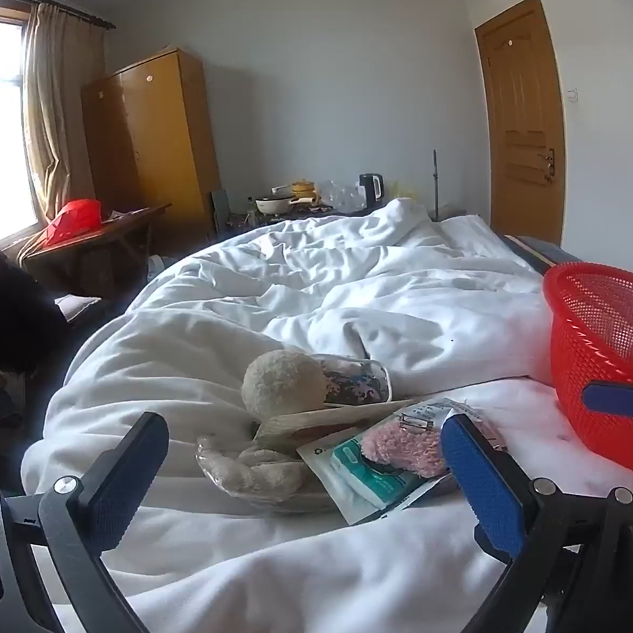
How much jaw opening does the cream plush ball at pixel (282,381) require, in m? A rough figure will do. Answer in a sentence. The width of the cream plush ball at pixel (282,381) is 0.07 meters.
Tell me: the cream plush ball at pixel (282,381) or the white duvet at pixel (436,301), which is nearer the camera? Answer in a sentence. Between the cream plush ball at pixel (282,381) and the white duvet at pixel (436,301), the lens is nearest to the cream plush ball.
